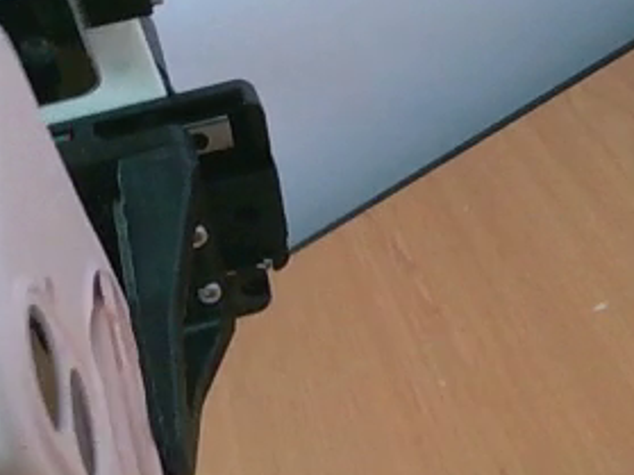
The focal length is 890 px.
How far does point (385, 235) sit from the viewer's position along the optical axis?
0.718 metres

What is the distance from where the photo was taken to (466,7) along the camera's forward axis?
29.91 inches

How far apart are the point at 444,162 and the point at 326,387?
0.225 metres

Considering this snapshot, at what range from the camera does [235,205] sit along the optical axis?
25.4cm

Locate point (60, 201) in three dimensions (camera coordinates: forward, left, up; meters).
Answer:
(0.146, 0.043, 0.006)

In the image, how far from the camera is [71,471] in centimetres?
11.0

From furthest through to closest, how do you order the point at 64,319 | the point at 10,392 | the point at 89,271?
the point at 89,271, the point at 64,319, the point at 10,392

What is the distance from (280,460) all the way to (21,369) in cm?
52.2

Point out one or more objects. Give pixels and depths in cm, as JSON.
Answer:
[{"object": "pink phone case", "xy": [26, 369], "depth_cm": 10.4}]

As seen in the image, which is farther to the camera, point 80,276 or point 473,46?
point 473,46

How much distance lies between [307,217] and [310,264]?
0.112 m

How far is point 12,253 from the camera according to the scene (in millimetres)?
110

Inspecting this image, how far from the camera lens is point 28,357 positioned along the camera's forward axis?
4.15 inches

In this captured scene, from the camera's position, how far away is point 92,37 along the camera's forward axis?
211 millimetres

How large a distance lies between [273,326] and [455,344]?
174 mm

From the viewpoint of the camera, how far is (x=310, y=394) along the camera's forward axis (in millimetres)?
636

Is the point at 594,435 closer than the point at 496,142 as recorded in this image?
Yes

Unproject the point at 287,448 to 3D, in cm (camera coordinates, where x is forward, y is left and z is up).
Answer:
(60.9, 2.1, -14.4)
